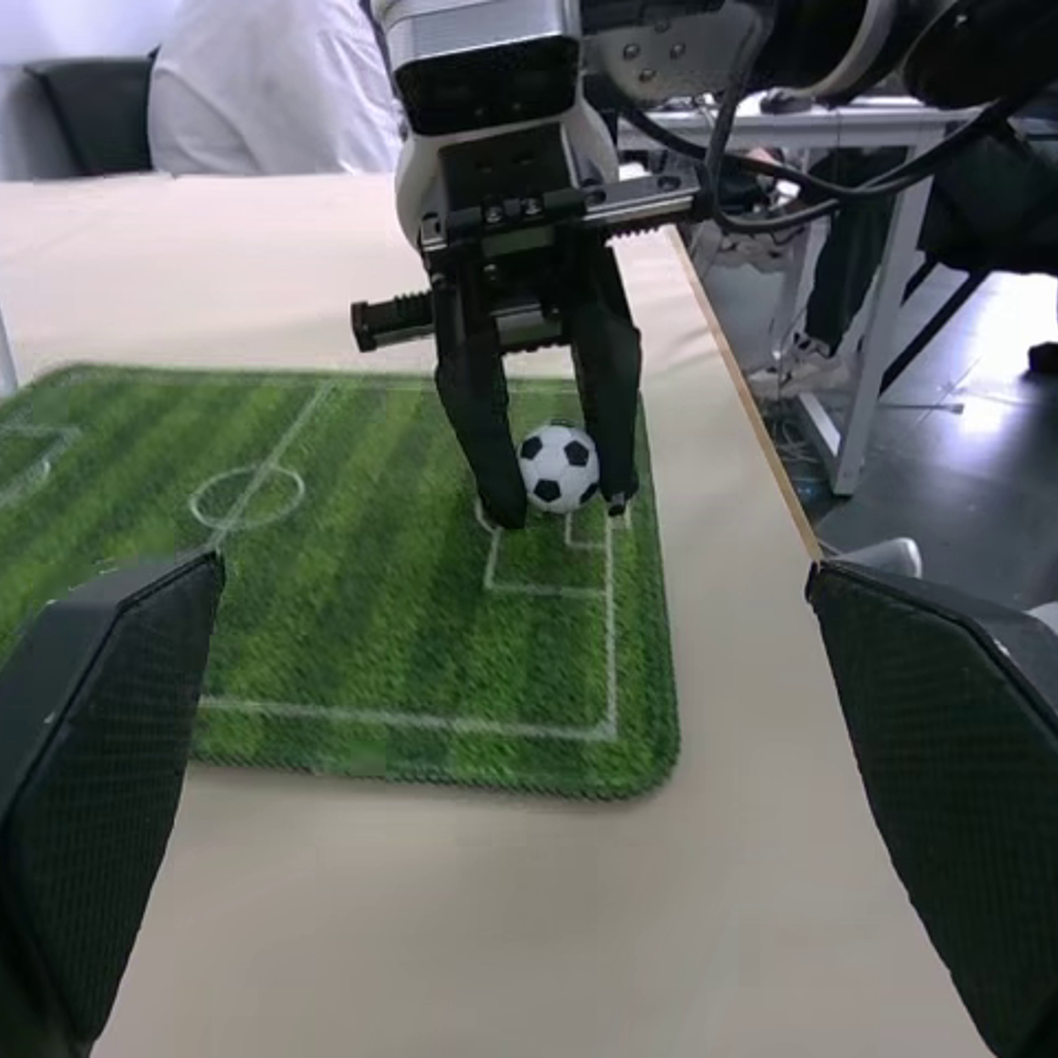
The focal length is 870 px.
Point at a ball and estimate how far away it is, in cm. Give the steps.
Pixel: (560, 470)
Opposite edges: (558, 424), (558, 514)
Apparent size = 514 - 424 = 90 px
Physical size ~ 2.4 cm
Depth = focal length * physical size / apparent size = 870 * 2.4 / 90 = 23.2 cm
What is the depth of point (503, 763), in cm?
16.3
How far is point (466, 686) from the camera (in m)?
0.18
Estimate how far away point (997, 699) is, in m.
0.07
